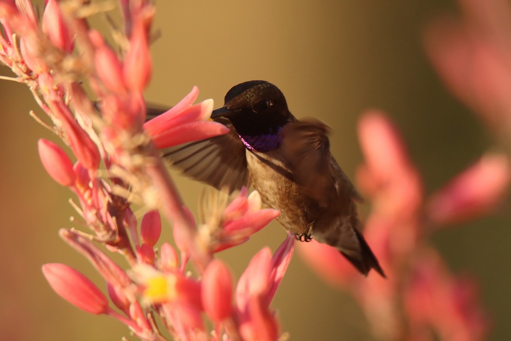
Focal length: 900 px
Q: The hummingbird located at 280,169: how wide? Measure in inches. Say it as you would aloud.
A: One inch
